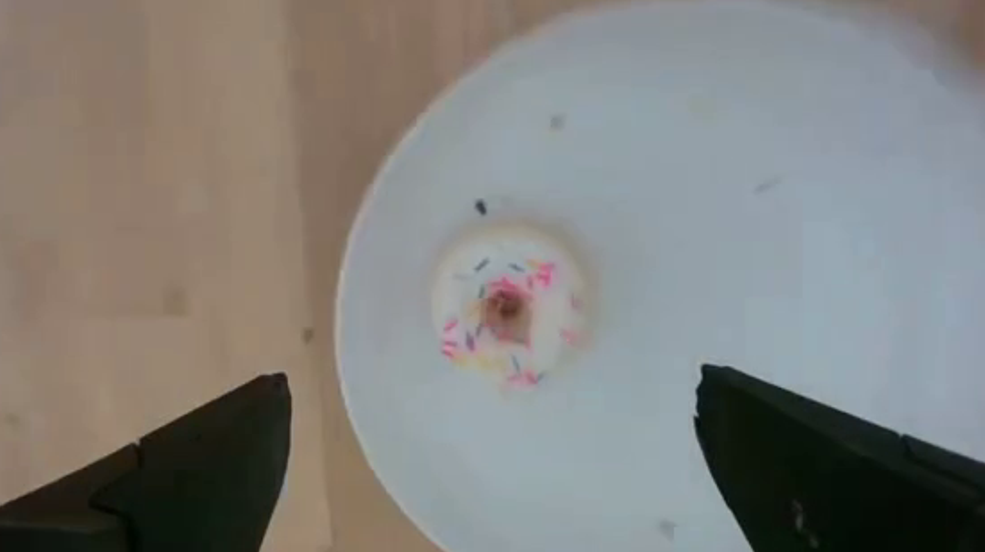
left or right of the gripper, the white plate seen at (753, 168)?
right
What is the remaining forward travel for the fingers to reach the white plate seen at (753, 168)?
7.6cm
